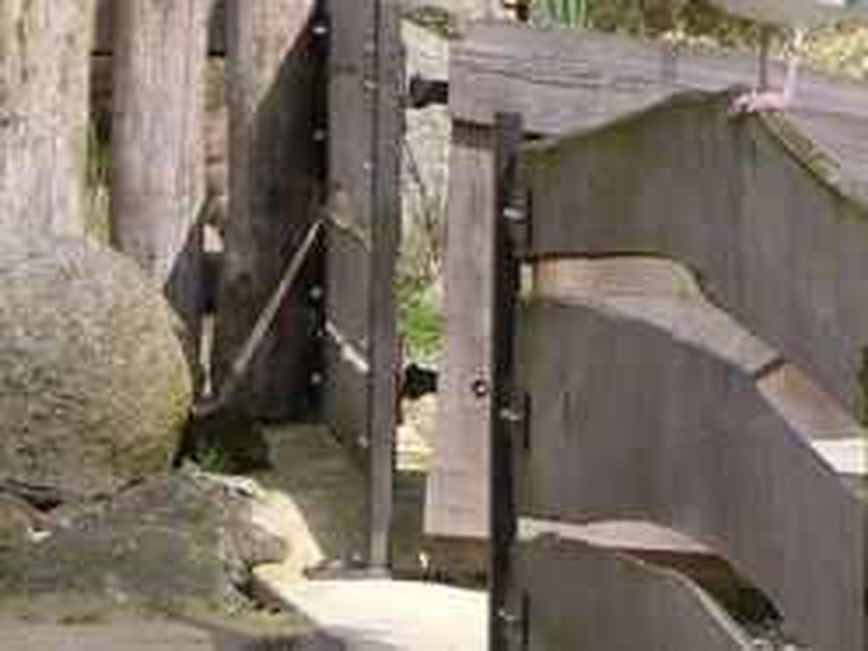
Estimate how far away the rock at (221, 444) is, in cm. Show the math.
Edges: (182, 446), (270, 446)
Actual size ≈ 23.4 cm
Size in pixels = 270 − 182 = 88 px
Focal length ≈ 6290 px
Distance = focal length × actual size ÷ size in pixels = 6290 × 23.4 ÷ 88 = 1672.6 cm
